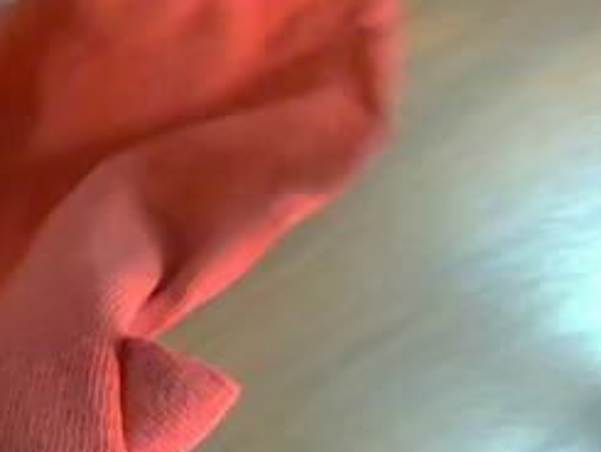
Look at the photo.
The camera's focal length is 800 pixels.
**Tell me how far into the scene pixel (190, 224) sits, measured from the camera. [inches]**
10.3in.

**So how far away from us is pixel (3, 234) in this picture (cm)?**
24.9cm.

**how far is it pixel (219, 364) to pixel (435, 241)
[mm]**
90mm.

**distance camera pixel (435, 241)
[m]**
0.304m.

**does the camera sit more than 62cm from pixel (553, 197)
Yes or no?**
No.

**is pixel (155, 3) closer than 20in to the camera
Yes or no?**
Yes.

